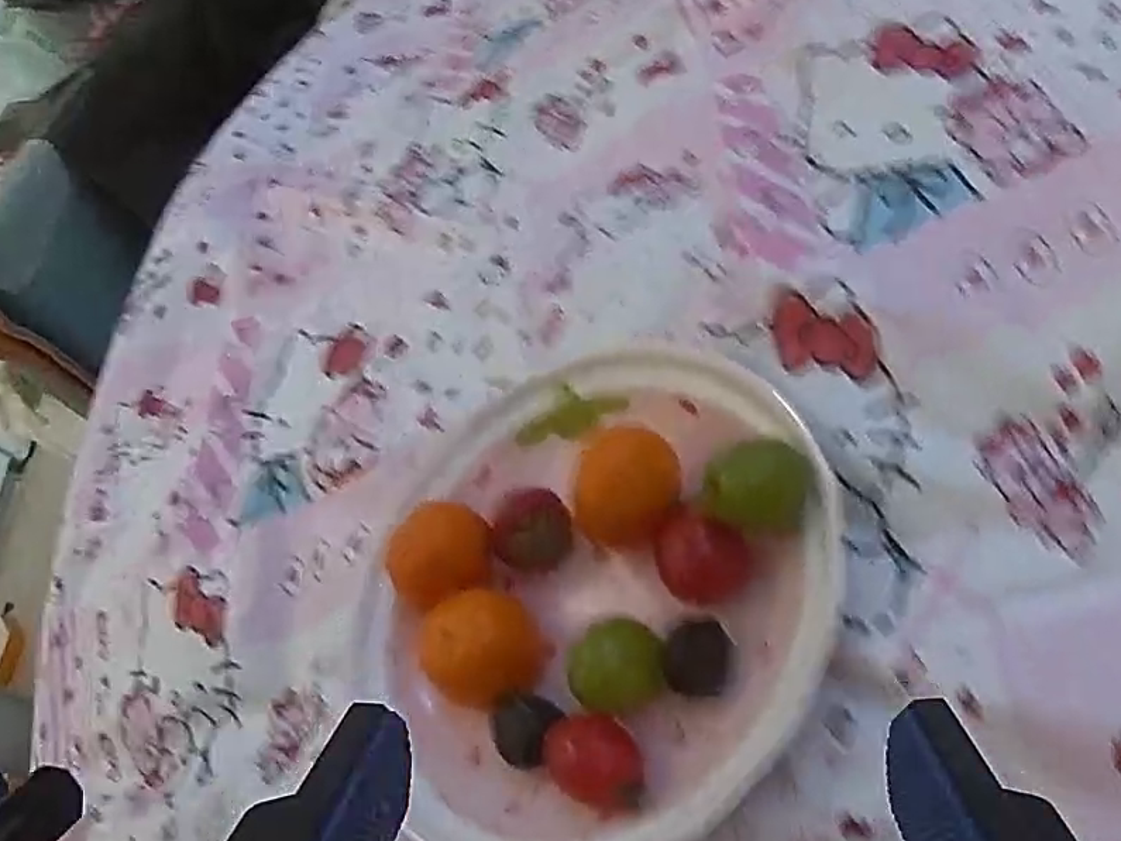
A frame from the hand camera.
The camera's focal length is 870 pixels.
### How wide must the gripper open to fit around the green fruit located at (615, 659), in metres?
Around 0.031 m

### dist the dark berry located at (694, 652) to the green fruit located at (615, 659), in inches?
Around 1.0 in

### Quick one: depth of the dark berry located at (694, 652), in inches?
Around 10.5 in

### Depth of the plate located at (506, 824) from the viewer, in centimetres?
Around 27.4 cm

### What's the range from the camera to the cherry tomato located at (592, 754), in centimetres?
Around 25.9 cm

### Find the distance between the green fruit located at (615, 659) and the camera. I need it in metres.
Around 0.271 m

